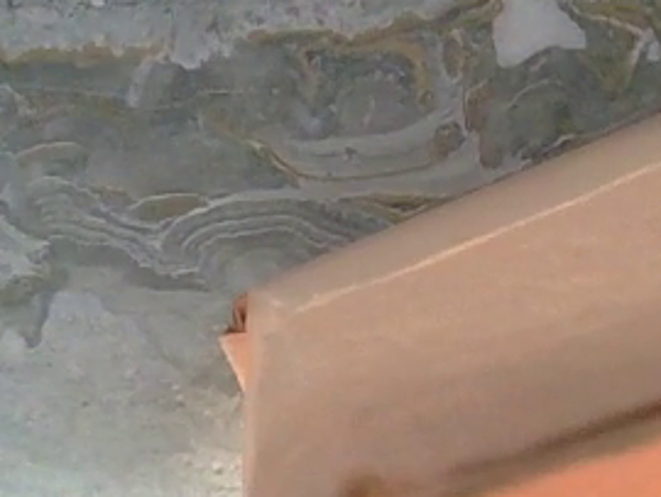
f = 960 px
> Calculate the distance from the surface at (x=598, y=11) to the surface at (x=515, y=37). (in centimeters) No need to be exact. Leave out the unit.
2
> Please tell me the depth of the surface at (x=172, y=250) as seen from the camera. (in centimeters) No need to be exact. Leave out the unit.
22
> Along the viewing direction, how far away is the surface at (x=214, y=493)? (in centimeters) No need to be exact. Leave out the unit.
21
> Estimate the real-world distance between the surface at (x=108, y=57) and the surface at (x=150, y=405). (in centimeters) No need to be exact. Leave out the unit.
8
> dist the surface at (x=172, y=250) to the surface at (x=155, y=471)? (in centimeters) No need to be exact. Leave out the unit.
5
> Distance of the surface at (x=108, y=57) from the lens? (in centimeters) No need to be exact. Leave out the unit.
21
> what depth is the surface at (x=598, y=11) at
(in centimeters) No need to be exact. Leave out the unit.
23
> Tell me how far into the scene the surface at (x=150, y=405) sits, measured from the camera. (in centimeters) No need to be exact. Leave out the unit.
21
